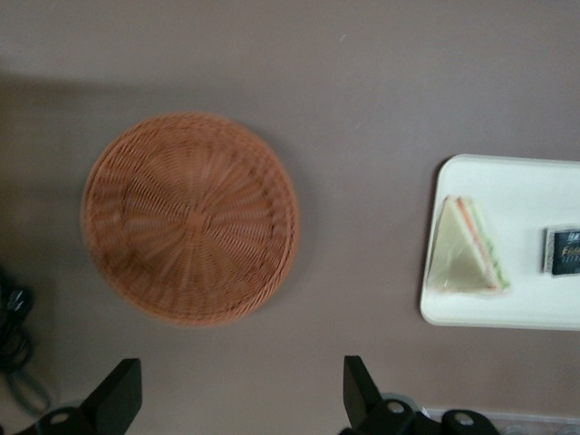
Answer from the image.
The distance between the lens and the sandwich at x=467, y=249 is 55 cm.
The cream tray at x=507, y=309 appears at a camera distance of 57 cm.
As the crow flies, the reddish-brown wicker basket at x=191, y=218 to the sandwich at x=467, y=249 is 42 cm.
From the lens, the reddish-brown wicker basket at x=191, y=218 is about 51 cm away.
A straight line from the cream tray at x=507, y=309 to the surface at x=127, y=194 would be 62 cm long.
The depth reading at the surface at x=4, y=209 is 52 cm.
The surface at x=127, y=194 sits 50 cm from the camera.
